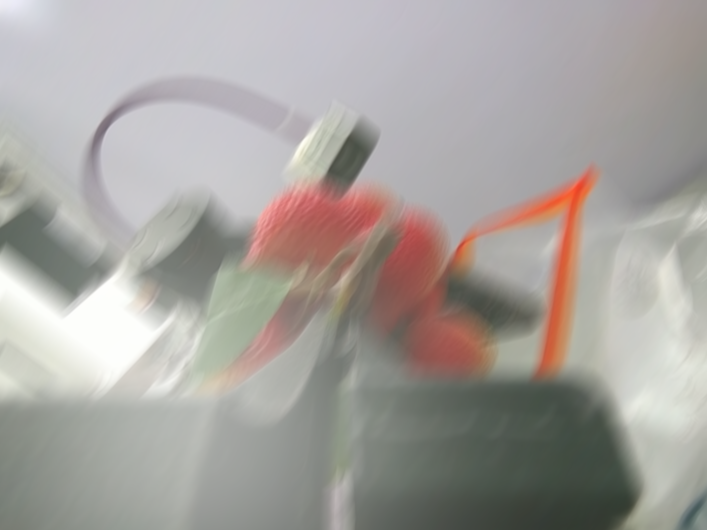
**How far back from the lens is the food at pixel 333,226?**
Roughly 147mm from the viewpoint.

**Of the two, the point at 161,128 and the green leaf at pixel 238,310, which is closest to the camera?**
Going with the green leaf at pixel 238,310.

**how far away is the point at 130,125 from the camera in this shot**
I'd say 661mm.

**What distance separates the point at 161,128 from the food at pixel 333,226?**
They're about 622mm apart.

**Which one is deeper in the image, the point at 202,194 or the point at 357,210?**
The point at 202,194 is further away.

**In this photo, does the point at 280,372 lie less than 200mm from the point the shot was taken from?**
Yes

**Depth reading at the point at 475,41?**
598mm, roughly.

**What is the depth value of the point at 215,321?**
The point at 215,321 sits about 140mm away.

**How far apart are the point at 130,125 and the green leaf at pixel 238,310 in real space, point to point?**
About 651mm.

